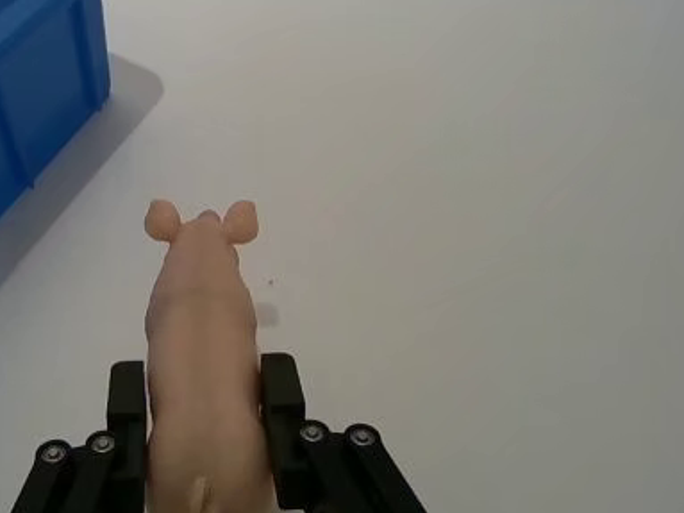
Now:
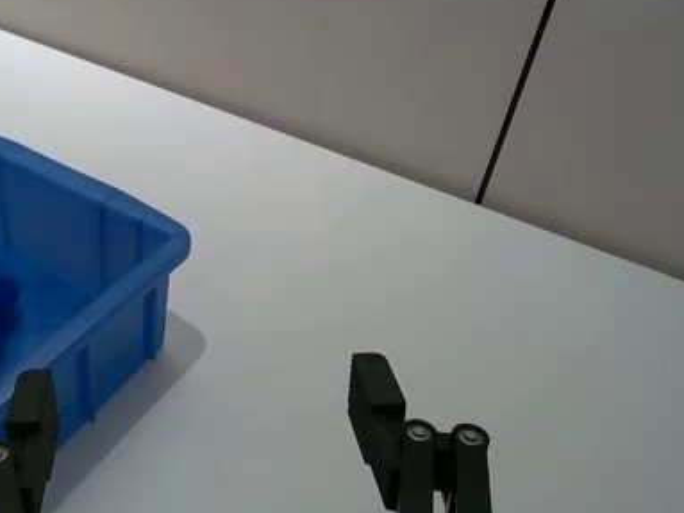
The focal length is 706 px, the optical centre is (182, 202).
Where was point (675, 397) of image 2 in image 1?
out of view
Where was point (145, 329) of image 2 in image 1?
[82, 68]
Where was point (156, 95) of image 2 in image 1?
out of view
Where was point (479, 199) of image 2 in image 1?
out of view
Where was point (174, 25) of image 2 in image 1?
out of view
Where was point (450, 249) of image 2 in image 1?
out of view
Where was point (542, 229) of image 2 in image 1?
out of view
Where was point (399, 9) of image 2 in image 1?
out of view
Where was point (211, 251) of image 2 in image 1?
out of view
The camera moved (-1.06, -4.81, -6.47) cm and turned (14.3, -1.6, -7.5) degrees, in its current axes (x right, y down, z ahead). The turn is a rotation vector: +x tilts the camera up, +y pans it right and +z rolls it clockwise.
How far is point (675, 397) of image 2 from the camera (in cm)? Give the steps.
Same point in image 1: out of view, so can't triangulate
Estimated depth: about 35.1 cm
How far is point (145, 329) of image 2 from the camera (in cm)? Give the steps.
Same point in image 1: (82, 68)
Lens distortion: small
Corrected for the turn = (82, 68) rotated by (-14.3, 1.6, 7.5) degrees = (110, 235)
Parallax in y = 235 - 329 = -94 px
Pixels from centre = 235 - 202 = 33 px
Depth = (focal length * move down - pixels from centre * move ahead) / parallax = (706 * (-4.81) - 33 * (-6.47)) / (-94) = (-3395.86 - (-213.51)) / (-94) = -3182.35 / (-94) = 33.9 cm
